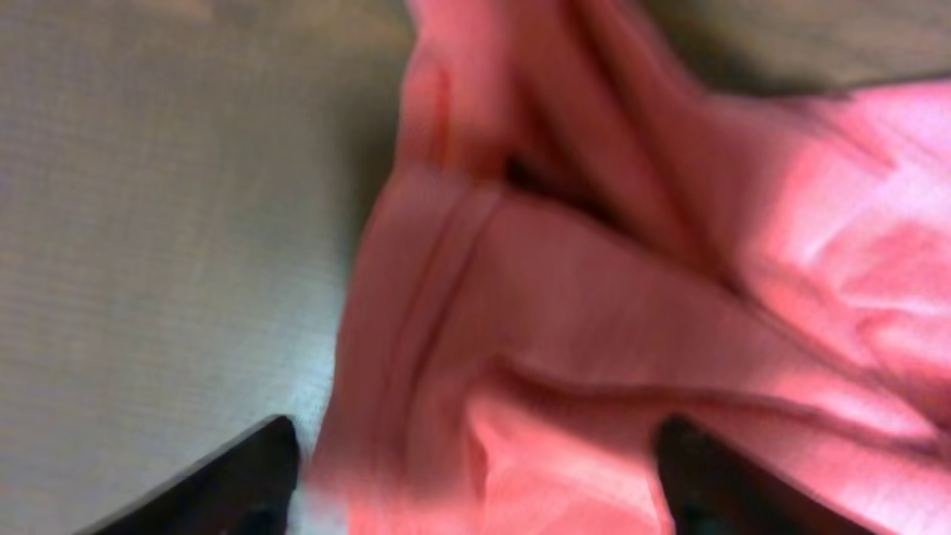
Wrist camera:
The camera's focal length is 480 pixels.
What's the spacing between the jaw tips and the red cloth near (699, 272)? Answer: About 7.8 cm straight-line.
